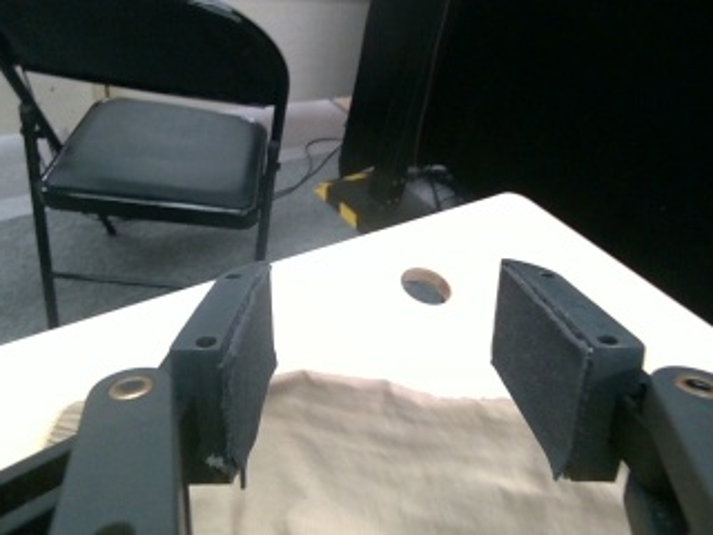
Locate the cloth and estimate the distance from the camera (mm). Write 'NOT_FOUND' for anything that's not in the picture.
(391, 458), 305mm
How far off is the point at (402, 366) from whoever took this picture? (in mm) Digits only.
381
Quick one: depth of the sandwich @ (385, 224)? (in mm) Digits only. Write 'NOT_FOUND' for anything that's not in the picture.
NOT_FOUND
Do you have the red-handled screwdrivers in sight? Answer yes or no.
no
